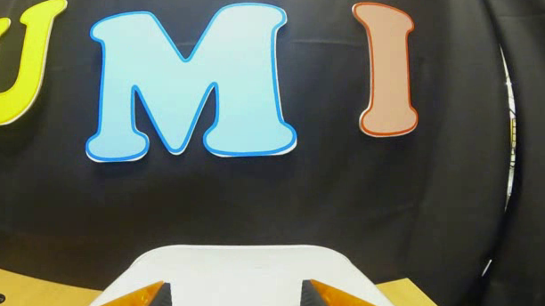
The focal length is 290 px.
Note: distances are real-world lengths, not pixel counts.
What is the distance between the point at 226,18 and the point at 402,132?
40.0cm

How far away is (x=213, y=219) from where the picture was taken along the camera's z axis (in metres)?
0.465

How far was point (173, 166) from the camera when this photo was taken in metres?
0.432

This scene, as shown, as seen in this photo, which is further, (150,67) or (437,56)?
(437,56)

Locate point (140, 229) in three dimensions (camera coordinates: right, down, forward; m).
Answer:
(-0.234, 0.156, 0.450)

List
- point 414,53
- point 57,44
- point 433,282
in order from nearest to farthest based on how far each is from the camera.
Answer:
point 57,44 < point 414,53 < point 433,282

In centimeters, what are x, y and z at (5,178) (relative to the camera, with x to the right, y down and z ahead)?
(-54.5, 5.2, 39.0)

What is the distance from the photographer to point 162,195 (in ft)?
1.450

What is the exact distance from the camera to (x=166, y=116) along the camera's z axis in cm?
41.1

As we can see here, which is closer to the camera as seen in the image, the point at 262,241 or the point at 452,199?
the point at 262,241

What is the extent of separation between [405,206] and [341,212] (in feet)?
0.532

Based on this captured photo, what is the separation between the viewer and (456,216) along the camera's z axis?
21.64 inches

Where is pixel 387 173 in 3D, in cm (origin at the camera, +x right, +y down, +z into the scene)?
(23.0, 4.4, 53.1)

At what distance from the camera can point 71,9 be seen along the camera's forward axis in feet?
1.253

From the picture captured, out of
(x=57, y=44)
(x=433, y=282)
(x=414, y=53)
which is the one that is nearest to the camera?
(x=57, y=44)

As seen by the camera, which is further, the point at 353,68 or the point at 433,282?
the point at 433,282

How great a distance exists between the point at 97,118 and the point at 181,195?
8.16 inches

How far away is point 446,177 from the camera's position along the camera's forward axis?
1.803ft

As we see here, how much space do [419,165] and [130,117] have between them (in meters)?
0.564

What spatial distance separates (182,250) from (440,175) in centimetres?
55.6

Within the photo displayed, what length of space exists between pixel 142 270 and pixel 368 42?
525 mm

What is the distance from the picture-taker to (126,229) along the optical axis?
44.7cm

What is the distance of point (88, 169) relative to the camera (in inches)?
16.40
